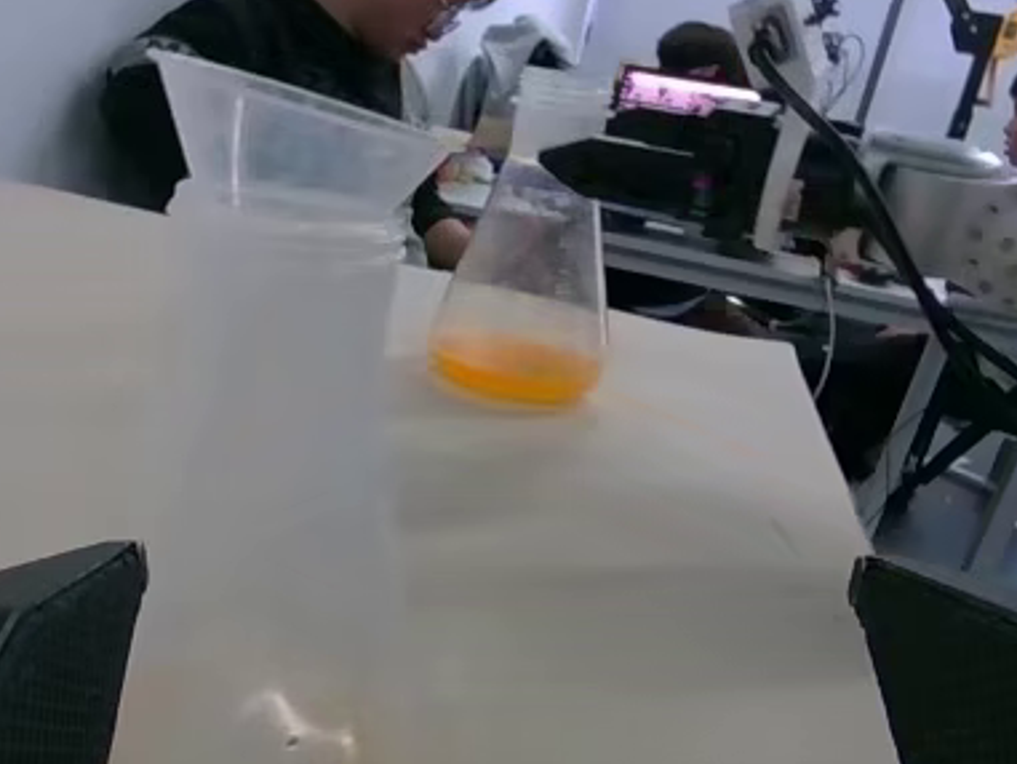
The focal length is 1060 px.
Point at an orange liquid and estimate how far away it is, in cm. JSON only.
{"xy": [513, 369], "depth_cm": 51.6}
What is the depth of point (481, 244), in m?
0.51
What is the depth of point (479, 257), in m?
0.51
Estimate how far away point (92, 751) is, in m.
0.09
